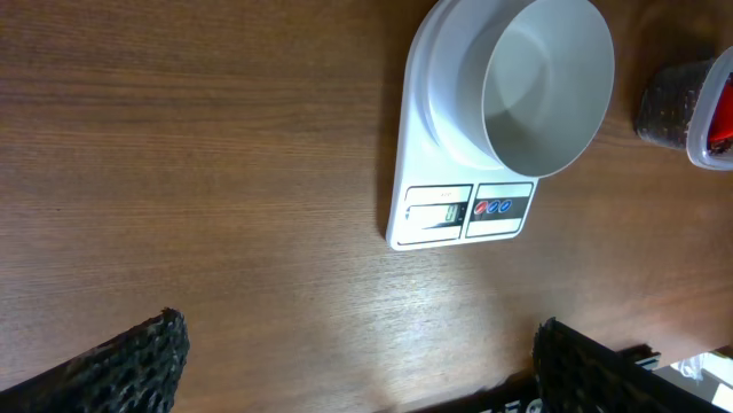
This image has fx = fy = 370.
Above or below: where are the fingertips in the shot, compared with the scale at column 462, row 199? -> below
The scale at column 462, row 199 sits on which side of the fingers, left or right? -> right
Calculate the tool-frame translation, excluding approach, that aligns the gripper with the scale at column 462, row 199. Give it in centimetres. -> right 8.5; down 6.7
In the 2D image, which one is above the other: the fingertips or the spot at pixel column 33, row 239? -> the spot at pixel column 33, row 239
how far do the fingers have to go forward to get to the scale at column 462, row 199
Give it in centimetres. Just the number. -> 23.0
